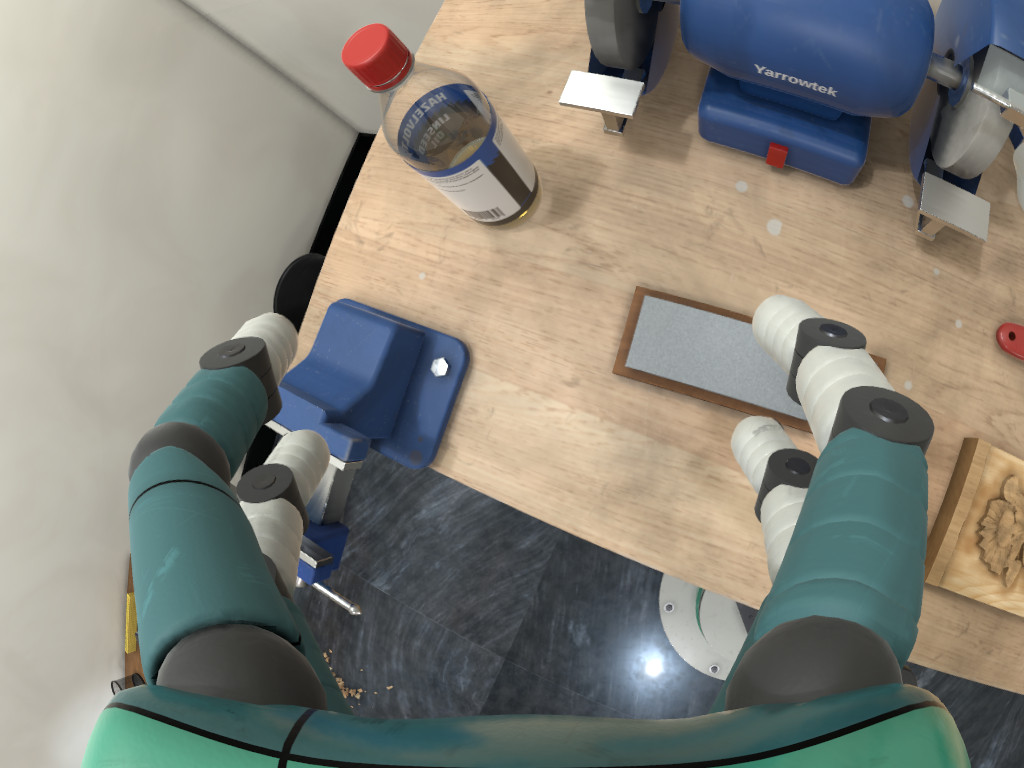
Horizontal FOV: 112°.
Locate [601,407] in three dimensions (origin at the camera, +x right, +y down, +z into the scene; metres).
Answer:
(0.076, 0.020, 0.441)

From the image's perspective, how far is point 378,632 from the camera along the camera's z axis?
1492 mm

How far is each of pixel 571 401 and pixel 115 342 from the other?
3.787ft

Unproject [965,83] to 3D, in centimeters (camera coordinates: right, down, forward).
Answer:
(31.8, -21.1, 22.6)

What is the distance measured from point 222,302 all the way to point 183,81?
2.004ft

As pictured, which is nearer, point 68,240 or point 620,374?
point 620,374

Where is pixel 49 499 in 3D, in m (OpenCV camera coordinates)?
(-1.137, 0.284, 0.915)

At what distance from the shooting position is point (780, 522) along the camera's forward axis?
105mm

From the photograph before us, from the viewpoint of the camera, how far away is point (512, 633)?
4.440 feet

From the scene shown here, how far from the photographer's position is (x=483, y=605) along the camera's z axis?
1.386 m

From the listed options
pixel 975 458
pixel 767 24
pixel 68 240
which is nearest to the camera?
pixel 767 24

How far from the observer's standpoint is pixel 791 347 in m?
0.106

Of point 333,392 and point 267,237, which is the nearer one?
point 333,392

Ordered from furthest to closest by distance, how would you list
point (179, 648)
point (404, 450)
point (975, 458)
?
point (404, 450) > point (975, 458) > point (179, 648)

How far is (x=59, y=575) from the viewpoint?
96.6cm

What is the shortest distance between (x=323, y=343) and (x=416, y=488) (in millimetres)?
1084

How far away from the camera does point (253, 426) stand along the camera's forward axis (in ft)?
0.313

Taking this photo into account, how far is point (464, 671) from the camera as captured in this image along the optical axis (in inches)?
54.80

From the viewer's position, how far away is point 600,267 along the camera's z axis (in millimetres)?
448

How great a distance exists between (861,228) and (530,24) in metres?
0.403

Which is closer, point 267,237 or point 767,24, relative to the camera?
point 767,24

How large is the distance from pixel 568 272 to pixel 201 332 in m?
1.200

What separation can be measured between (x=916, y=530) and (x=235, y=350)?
125 mm
